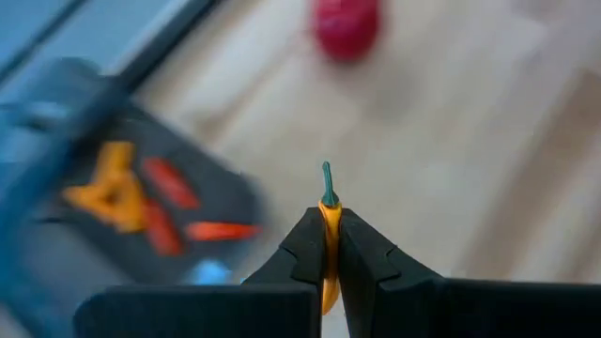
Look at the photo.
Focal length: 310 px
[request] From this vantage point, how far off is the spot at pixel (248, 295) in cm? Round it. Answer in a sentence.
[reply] The camera is 3 centimeters from the spot at pixel (248, 295).
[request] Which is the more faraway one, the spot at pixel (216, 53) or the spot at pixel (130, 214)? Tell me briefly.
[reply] Farther: the spot at pixel (216, 53)
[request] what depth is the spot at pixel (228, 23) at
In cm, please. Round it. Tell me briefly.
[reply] Around 31 centimeters.
